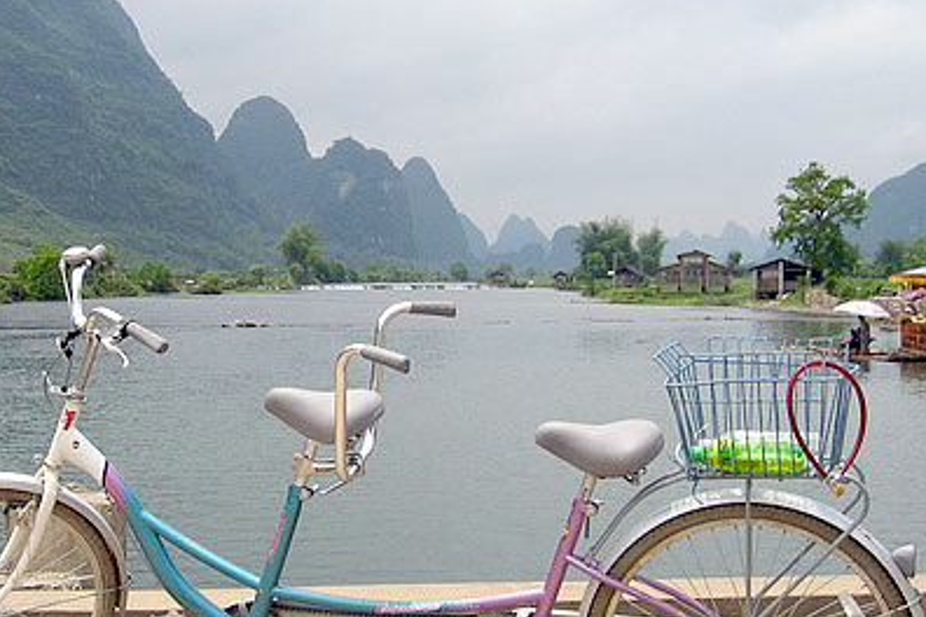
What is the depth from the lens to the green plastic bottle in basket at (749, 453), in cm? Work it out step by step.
Edges: (687, 451), (807, 457)
Actual size across the view ≈ 32.5 cm
Apparent size = √((807 - 687)² + (457 - 451)²) = 120 px
Focal length ≈ 1080 px
Distance = focal length · actual size / apparent size = 1080 · 32.5 / 120 = 292.5 cm
